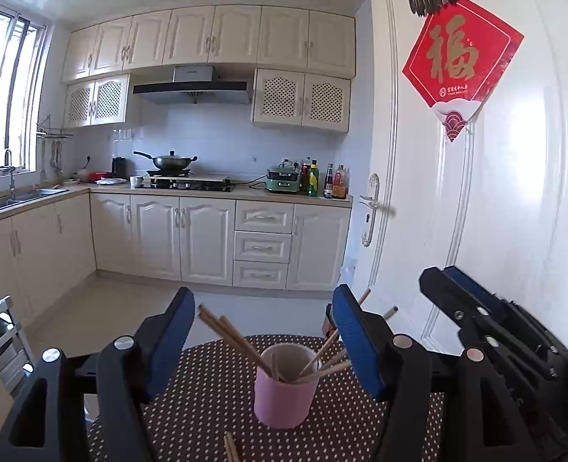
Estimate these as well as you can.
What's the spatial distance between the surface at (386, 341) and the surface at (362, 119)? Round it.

approx. 1.81 meters

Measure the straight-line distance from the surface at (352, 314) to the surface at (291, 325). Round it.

approx. 1.60 meters

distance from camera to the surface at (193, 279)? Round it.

approx. 1.88 meters

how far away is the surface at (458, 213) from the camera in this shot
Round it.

approx. 0.49 meters

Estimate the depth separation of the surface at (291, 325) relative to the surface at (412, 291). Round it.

approx. 0.98 meters

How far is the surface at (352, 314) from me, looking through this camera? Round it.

approx. 0.11 meters

